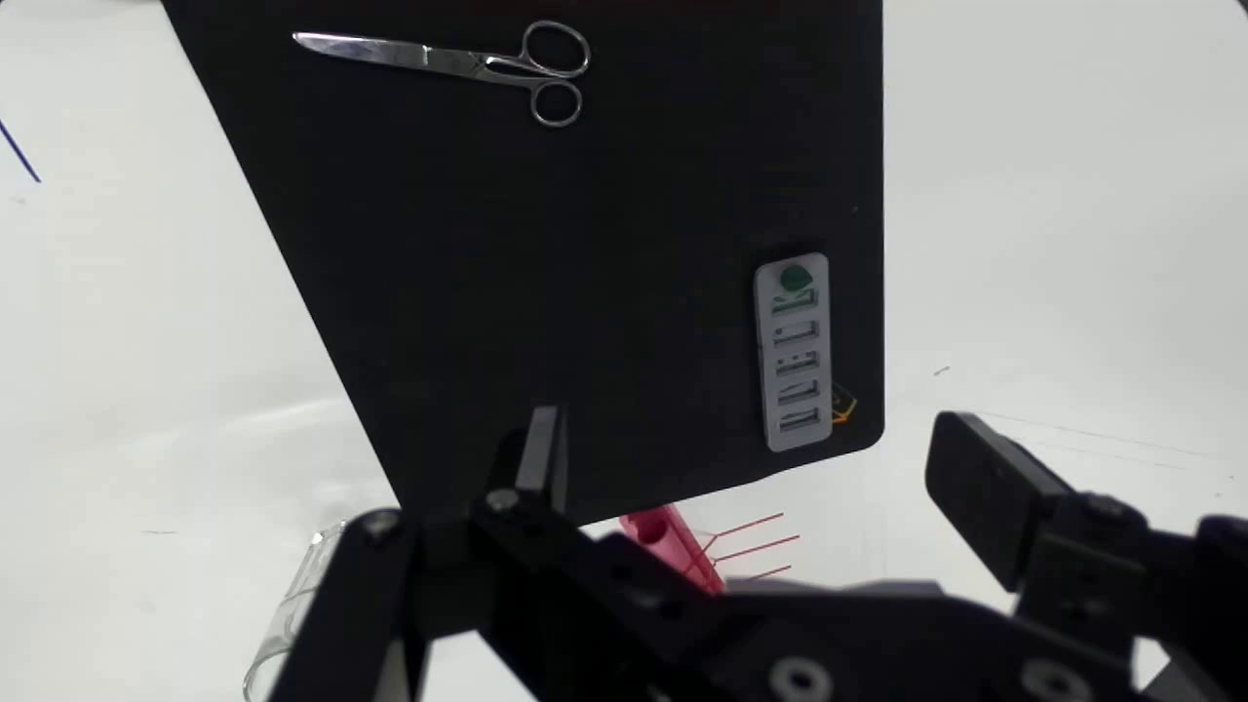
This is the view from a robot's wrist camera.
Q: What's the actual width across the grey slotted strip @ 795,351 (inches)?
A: 2.1 inches, roughly.
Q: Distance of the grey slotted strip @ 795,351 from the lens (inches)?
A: It's 18.4 inches away.
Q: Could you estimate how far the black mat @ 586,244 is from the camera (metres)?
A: Around 0.419 metres.
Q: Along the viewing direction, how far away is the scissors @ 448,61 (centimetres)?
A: About 36.2 centimetres from the camera.
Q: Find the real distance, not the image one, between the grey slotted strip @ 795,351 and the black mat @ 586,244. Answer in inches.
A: It comes to 6.6 inches.
